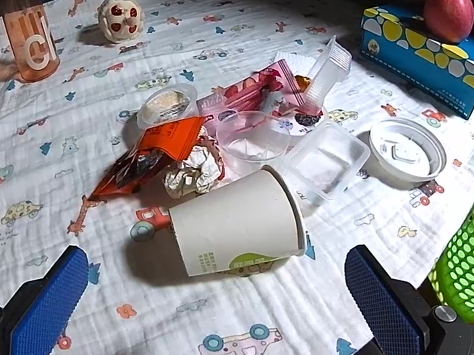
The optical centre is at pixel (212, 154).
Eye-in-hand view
Camera-frame coordinates of the small plush toy (x right, y down, z forward), in metres? (-0.159, -0.242, 0.475)
With the camera at the origin and axes x right, y down, z forward, what are the coordinates of the round white lid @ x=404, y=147 in metres? (0.217, -0.014, 0.314)
Please provide the camera-relative position of the white paper cup as an (x, y, z) triple in metres, using the convention x right, y down, z forward. (0.024, 0.041, 0.206)
With the camera at the origin and axes x right, y down, z forward, what are the coordinates of the red apple in metres? (0.320, -0.204, 0.310)
